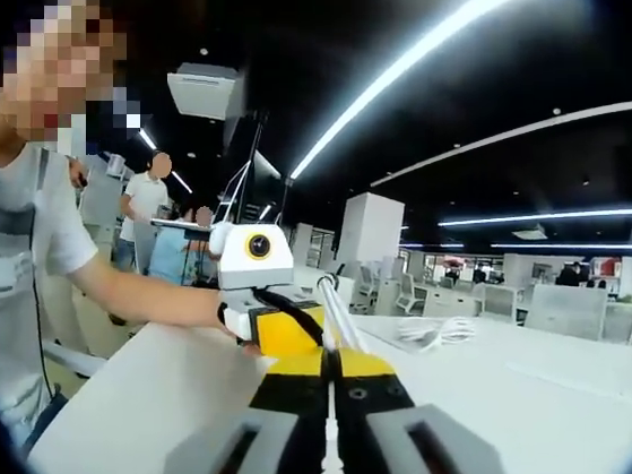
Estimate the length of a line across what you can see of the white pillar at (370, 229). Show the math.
Actual size ≈ 128.4 cm
Opposite edges: (343, 226), (399, 234)
Size in the image = sqrt((399 - 343)^2 + (234 - 226)^2) = 57 px
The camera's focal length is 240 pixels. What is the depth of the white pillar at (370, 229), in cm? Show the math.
Depth = focal length * actual size / size in the image = 240 * 128.4 / 57 = 540.6 cm
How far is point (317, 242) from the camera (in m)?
6.140
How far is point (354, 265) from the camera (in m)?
4.894
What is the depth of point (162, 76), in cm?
184.2
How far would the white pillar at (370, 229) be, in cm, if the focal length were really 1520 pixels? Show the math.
Depth = focal length * actual size / size in the image = 1520 * 128.4 / 57 = 3424.0 cm
